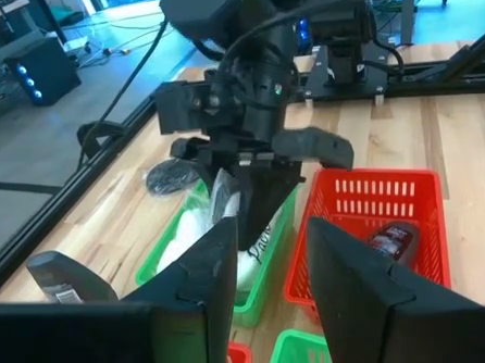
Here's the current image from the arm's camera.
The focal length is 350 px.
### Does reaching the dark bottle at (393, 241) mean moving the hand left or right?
Right.

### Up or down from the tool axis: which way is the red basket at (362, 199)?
Down.

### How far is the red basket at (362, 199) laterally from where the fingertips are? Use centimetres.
Right: 11.0 centimetres.

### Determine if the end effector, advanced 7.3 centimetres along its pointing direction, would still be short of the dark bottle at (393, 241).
Yes.

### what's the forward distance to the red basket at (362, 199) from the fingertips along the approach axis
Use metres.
0.235 metres.

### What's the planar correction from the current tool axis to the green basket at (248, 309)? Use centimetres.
Left: 0.8 centimetres / down: 13.4 centimetres.

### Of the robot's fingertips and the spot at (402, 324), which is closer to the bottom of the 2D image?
The spot at (402, 324).

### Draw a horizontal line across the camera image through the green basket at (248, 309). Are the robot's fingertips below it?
No.

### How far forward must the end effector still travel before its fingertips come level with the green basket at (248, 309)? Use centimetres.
11.8 centimetres.

